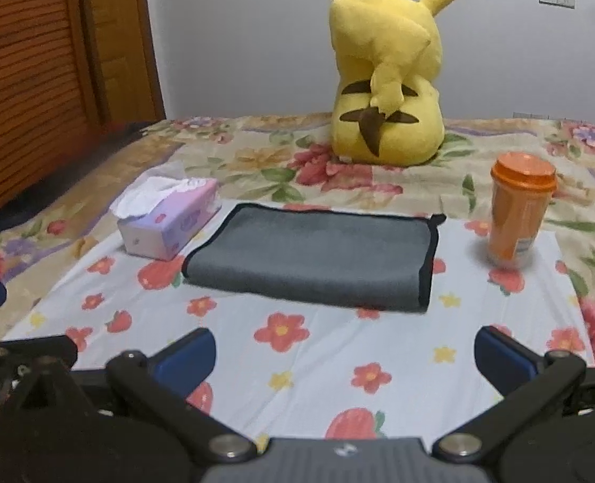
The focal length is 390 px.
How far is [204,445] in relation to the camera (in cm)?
5.8

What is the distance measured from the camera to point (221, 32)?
1.688 metres

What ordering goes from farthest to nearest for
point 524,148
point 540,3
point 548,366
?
point 540,3 → point 524,148 → point 548,366

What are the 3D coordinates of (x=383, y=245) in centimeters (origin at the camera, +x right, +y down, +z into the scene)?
(10.8, 0.5, 48.7)

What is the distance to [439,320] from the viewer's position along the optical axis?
38.3 cm

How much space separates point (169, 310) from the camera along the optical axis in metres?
0.441

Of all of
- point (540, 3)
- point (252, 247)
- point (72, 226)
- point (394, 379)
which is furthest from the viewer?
point (540, 3)

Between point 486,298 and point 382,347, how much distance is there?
13.9cm

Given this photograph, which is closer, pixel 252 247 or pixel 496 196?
pixel 496 196

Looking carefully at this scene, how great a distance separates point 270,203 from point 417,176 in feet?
0.904

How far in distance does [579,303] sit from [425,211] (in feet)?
0.951

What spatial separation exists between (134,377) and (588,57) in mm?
1880

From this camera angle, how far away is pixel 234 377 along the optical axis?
353 millimetres

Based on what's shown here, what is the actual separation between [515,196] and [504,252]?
8.0cm

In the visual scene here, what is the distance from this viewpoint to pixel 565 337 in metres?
0.329

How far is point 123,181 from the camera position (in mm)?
792

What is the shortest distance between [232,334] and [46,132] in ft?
2.601

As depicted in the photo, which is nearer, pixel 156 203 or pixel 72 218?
pixel 156 203

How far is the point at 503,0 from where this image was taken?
4.019 feet

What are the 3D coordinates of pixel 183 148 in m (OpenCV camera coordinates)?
(-0.288, -0.229, 0.935)

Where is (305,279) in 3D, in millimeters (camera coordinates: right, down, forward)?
(9, 42, 433)

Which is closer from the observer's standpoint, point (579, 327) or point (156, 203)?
point (579, 327)

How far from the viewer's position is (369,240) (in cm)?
50.1
